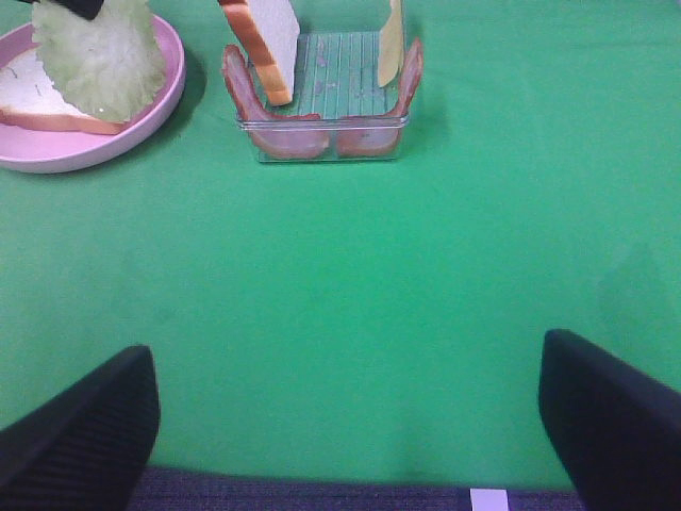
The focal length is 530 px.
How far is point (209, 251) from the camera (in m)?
0.396
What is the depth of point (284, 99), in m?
0.469
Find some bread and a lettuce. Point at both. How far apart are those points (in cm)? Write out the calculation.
Bread: at (266, 27), depth ≈ 43.2 cm
Lettuce: at (104, 64), depth ≈ 43.2 cm
Gap in the image plane ≈ 13.3 cm
Depth gap = 43.2 - 43.2 = 0.0 cm
Straight-line distance = sqrt(gap in the image plane^2 + depth gap^2) = sqrt(13.3^2 + 0.0^2) = 13.3 cm
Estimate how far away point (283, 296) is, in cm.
37.1
